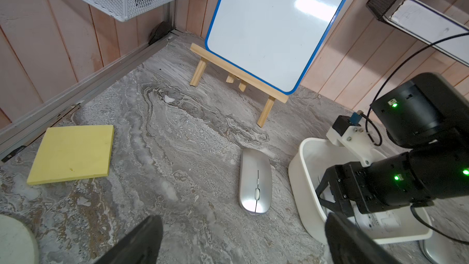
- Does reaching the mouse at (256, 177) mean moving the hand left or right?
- right
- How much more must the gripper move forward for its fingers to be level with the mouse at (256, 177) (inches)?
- 6 in
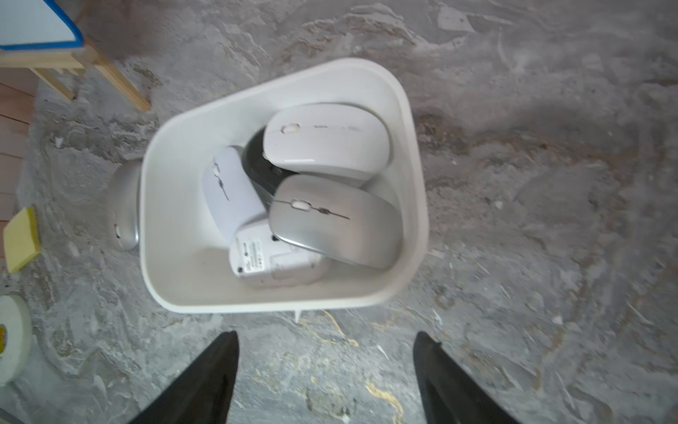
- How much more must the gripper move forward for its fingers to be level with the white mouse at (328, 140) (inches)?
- 5 in
